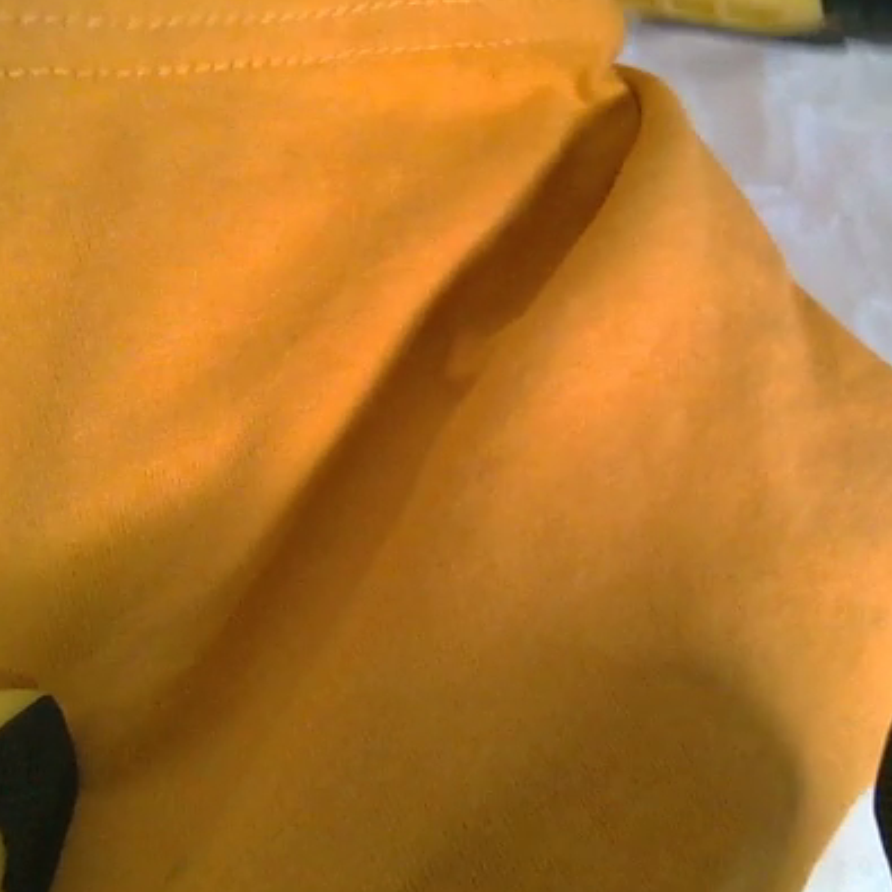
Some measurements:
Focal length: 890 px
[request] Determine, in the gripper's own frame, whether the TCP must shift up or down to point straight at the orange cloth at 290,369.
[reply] Up
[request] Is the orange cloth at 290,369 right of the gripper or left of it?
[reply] Left
